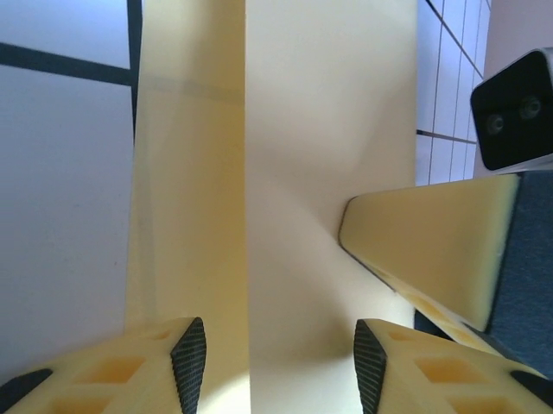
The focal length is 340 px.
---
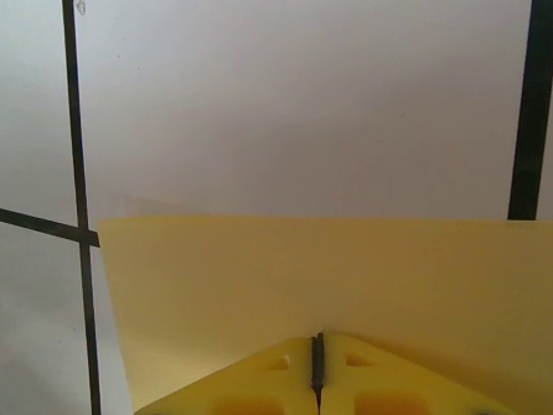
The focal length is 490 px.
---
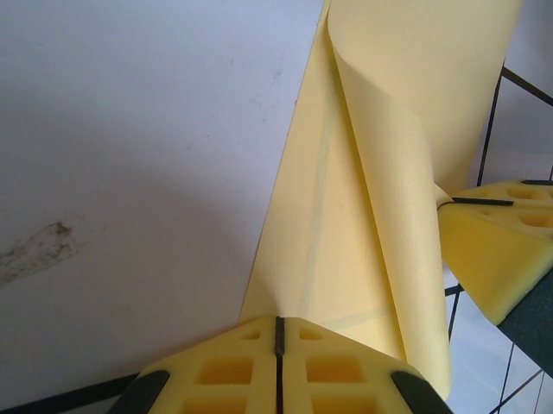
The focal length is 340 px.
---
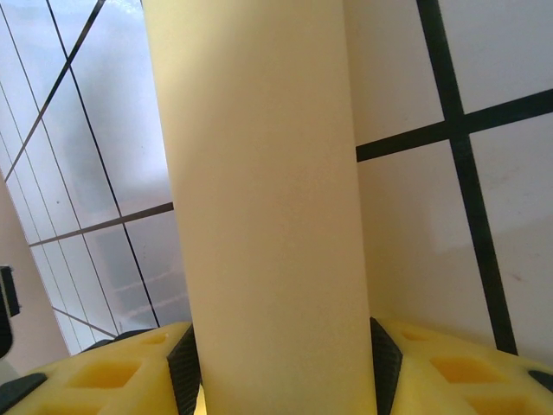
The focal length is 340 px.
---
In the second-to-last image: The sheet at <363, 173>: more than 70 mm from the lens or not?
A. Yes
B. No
A
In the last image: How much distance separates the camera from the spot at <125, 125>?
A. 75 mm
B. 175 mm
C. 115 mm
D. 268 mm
B
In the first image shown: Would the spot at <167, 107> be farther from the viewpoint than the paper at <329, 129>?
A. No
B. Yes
A
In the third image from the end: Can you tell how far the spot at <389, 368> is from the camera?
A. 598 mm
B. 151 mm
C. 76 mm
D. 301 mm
C
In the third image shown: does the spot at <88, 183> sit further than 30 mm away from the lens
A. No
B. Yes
B
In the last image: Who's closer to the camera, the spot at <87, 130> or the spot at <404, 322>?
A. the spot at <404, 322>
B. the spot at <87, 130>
A
